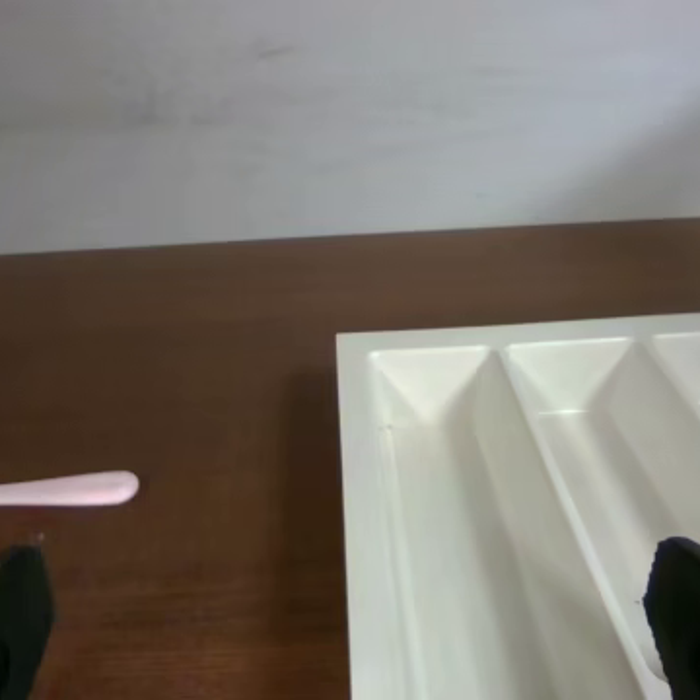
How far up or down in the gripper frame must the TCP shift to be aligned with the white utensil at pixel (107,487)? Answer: Shift 5.7 inches down.
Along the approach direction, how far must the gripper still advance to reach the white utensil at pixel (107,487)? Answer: Around 8.0 inches forward.
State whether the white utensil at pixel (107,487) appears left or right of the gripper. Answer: From what I can see, left.
